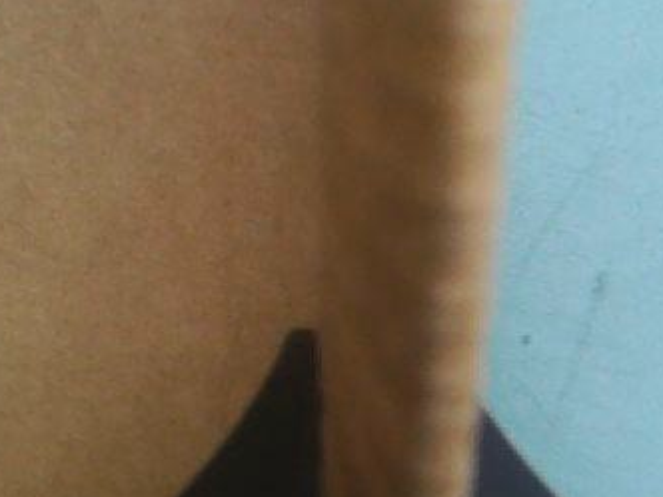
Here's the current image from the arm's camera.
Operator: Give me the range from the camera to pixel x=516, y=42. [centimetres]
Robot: ~43.0 centimetres
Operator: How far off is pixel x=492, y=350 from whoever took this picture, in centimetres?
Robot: ~40.7 centimetres
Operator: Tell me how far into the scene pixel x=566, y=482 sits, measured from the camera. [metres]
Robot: ~0.394 metres
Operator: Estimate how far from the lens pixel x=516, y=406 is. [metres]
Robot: ~0.402 metres
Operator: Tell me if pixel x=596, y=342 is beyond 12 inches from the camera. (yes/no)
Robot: Yes
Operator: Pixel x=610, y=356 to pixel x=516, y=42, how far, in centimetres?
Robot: ~14.0 centimetres
